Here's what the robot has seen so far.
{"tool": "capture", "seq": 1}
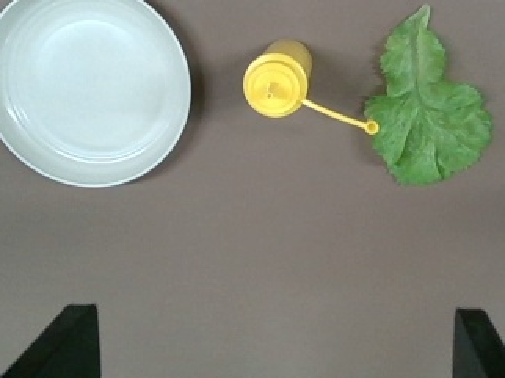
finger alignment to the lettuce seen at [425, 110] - right by 11 centimetres, up by 0 centimetres
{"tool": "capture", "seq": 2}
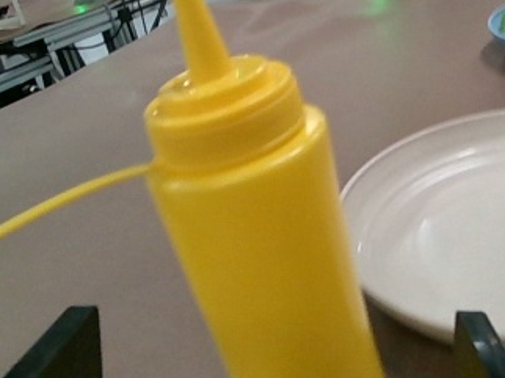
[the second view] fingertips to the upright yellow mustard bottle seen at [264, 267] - left by 0 centimetres, up by 3 centimetres, back by 3 centimetres
